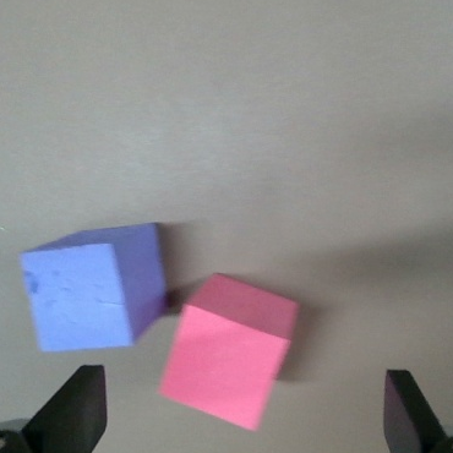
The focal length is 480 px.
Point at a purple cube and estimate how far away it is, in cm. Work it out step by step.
Location: (94, 287)
Edge pixels: (29, 299), (165, 280)
Apparent size = sqrt((165 - 29)^2 + (299 - 280)^2) = 137 px
Actual size: about 8.2 cm
Distance from the camera = focal length * actual size / apparent size = 480 * 8.2 / 137 = 28.7 cm
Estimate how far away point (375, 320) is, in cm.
30.8
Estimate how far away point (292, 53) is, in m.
0.290
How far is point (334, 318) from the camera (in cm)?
31.2
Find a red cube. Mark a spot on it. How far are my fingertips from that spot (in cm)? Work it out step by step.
Where the fingertips would meet: at (245, 394), depth: about 16.4 cm
Red cube: at (229, 349), depth: about 26.2 cm
Forward = object depth - fingertip depth = 26.2 - 16.4 = 9.8 cm
Right of the fingertips: about -1.5 cm
Down from the fingertips: about 1.2 cm
Distance = sqrt(forward^2 + right^2 + down^2) = sqrt(9.8^2 + (-1.5)^2 + 1.2^2) = 10.0 cm
